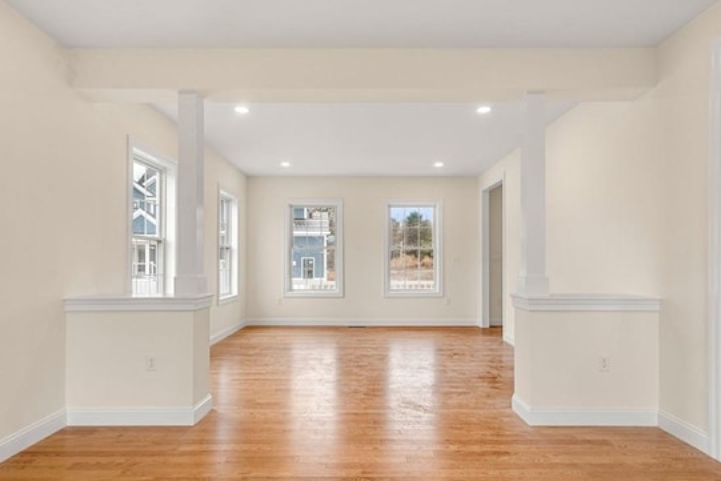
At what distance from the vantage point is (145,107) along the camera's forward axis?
420 cm

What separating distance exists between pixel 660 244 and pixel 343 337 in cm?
437

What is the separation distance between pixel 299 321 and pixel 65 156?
16.4 ft

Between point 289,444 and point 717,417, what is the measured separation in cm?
256

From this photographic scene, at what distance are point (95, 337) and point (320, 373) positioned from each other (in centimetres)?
207

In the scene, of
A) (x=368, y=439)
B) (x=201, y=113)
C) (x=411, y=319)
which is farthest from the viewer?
(x=411, y=319)

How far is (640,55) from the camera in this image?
3119mm

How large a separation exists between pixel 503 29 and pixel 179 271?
111 inches

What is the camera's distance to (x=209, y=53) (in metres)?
3.16

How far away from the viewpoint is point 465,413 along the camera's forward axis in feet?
10.4

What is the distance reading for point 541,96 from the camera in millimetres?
3227

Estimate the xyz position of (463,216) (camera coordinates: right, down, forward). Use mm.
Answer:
(1823, -417, 7579)

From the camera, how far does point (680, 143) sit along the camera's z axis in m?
2.81

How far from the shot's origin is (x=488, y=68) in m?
3.14

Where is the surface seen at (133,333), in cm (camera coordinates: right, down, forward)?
(-161, 67, 305)

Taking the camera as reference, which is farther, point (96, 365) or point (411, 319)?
point (411, 319)

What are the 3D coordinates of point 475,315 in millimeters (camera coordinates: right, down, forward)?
(2046, 1338, 7545)

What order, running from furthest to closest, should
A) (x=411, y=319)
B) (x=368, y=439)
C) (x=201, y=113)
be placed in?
(x=411, y=319)
(x=201, y=113)
(x=368, y=439)

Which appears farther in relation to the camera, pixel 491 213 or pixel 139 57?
pixel 491 213

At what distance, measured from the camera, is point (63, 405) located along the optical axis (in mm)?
3005

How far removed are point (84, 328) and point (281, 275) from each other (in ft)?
15.0

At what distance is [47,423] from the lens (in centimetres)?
283

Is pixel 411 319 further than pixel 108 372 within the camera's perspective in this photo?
Yes
